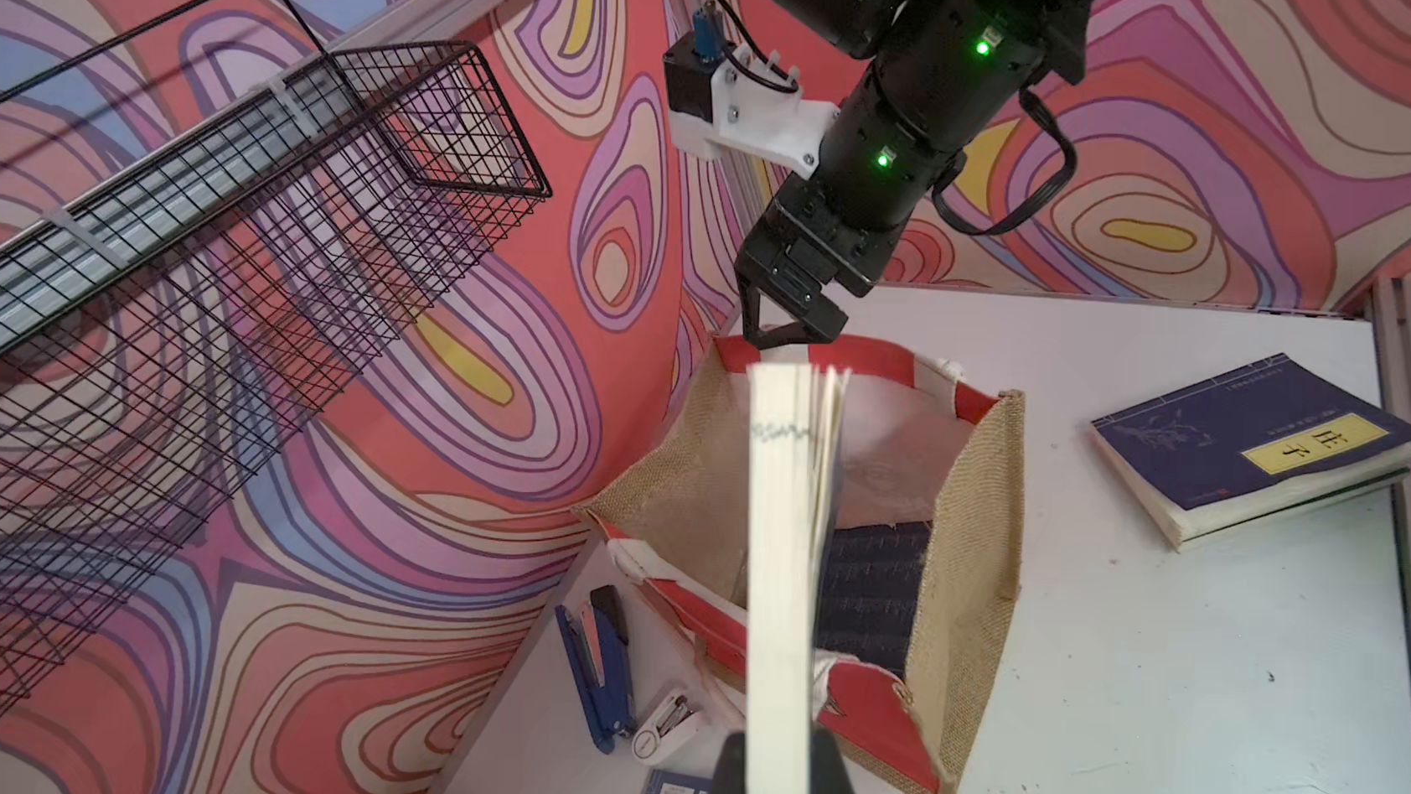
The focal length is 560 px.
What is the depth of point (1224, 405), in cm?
51.1
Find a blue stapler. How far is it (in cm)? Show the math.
Pixel: (595, 631)
Endpoints: (586, 605), (623, 735)
Apparent span = √((623 − 586)² + (735 − 605)²) = 135 px
Physical span ≈ 13.4 cm
Depth = focal length × physical span / apparent span = 560 × 13.4 / 135 = 55.6 cm
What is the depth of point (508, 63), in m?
0.52
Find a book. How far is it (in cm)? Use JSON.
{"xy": [1260, 443], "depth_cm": 47.2}
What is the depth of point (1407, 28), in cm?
44.2
